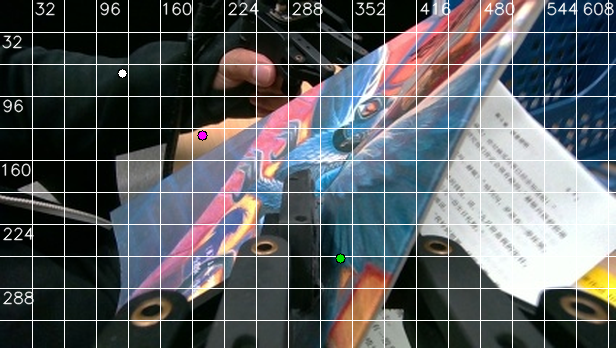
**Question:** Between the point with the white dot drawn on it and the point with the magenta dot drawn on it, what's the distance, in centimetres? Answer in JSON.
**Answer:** {"result_cm": 16}

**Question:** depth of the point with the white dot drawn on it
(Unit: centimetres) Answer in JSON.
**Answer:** {"result_cm": 31}

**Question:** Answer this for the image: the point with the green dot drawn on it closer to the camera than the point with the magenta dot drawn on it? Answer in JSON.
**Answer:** {"result": true}

